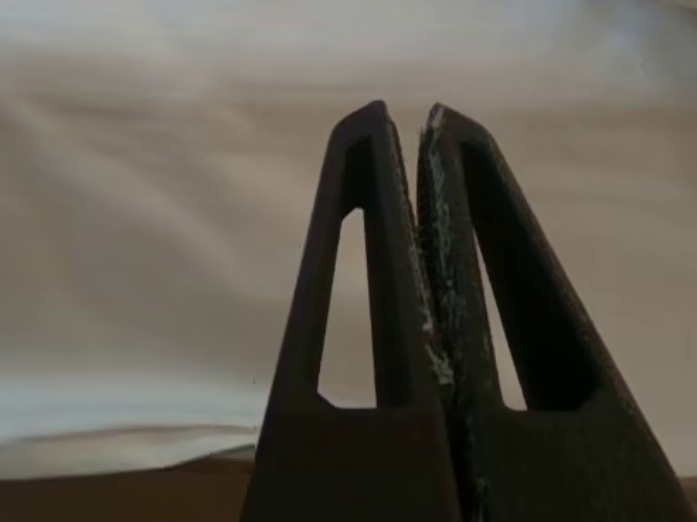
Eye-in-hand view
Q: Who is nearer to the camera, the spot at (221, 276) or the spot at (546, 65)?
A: I'd say the spot at (546, 65).
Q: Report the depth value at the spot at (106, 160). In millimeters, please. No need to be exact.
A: Somewhere near 412 millimeters.
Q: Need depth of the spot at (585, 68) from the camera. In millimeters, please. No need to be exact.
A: Looks like 375 millimeters.
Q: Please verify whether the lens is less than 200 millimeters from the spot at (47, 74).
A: no
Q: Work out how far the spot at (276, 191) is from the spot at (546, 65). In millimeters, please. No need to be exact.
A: Just about 129 millimeters.
